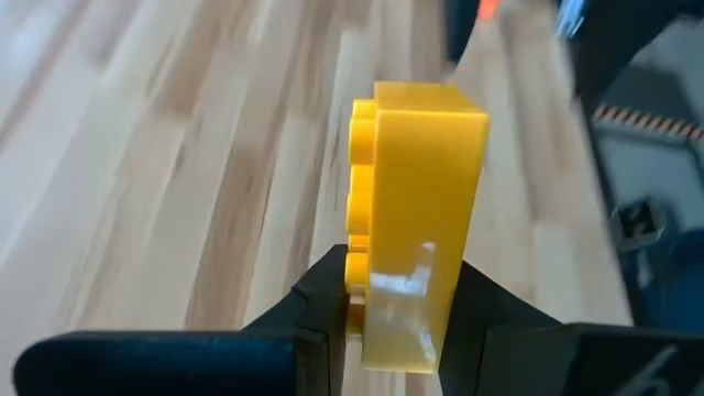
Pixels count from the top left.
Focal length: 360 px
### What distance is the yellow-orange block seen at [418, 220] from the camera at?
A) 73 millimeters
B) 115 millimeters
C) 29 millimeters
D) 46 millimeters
A

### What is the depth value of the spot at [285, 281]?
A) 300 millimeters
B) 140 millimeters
A

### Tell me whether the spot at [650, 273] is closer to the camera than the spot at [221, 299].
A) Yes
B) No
B

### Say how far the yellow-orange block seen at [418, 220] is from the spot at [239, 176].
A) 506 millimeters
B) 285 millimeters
B

